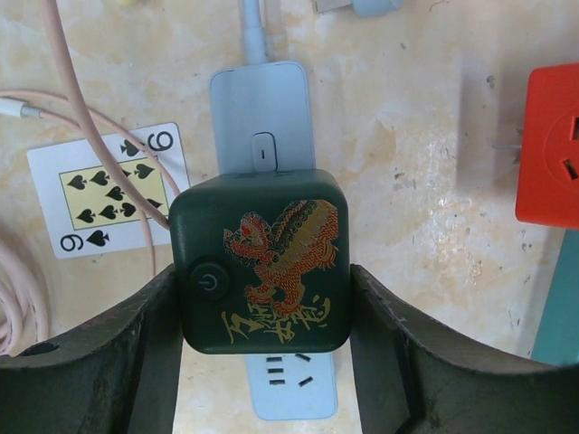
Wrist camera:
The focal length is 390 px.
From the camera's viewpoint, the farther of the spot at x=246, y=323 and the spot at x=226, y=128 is the spot at x=226, y=128.
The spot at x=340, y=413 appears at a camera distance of 0.225 m.
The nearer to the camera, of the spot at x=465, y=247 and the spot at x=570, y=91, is the spot at x=570, y=91.
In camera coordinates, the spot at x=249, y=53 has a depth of 0.182 m.
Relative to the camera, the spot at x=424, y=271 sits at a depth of 0.205 m.
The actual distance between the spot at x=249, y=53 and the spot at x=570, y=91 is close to 0.129 m.
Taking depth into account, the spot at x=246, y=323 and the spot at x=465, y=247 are 0.130 m apart.
